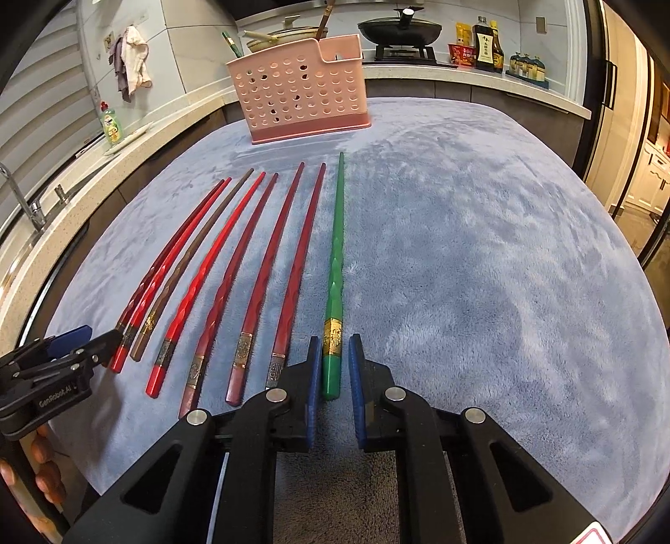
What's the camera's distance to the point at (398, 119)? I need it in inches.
12.8in
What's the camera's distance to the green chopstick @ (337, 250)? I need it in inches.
6.4in
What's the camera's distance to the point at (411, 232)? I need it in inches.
6.5in
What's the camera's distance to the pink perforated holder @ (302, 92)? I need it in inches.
10.9in
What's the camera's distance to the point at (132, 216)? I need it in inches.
11.3in
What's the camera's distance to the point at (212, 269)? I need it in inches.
6.9in
